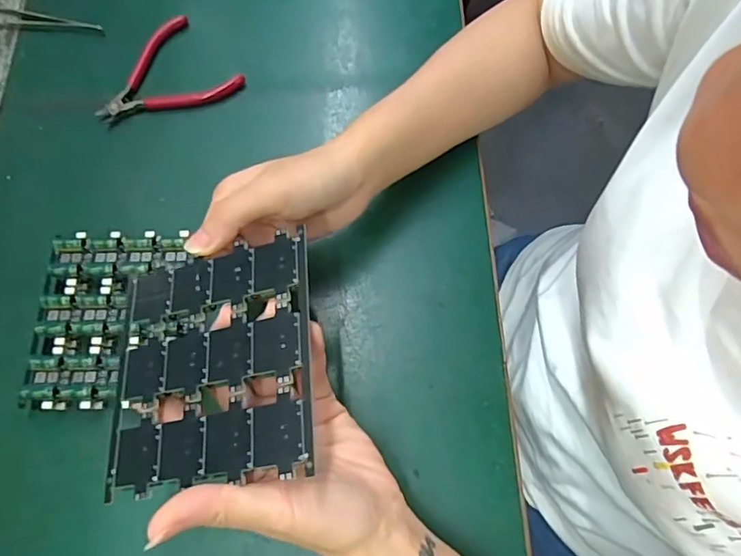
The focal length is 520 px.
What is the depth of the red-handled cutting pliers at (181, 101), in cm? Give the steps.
Edge pixels: (95, 114), (189, 23)
Real span parallel to the image plane ≈ 11.0 cm
Apparent span = sqrt((189 - 95)^2 + (114 - 23)^2) = 131 px
Depth = focal length * real span / apparent span = 520 * 11.0 / 131 = 43.7 cm
